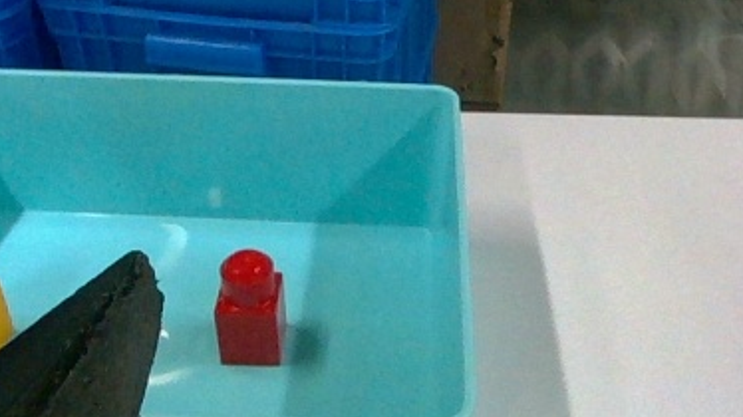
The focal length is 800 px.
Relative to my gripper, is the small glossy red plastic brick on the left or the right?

left

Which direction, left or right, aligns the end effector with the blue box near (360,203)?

left

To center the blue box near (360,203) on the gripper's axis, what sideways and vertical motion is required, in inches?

1.7 inches left; 8.8 inches down

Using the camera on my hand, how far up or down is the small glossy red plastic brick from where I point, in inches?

8.0 inches down

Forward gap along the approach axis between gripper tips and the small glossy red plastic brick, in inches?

approximately 8.2 inches

